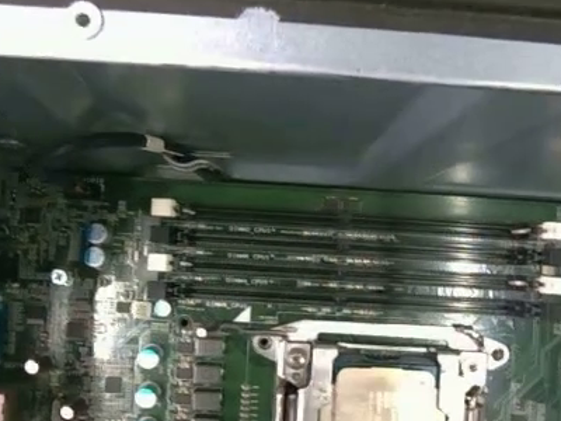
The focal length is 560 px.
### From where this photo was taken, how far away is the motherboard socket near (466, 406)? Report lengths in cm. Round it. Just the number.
22

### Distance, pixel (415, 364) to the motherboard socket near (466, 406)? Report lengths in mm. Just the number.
26

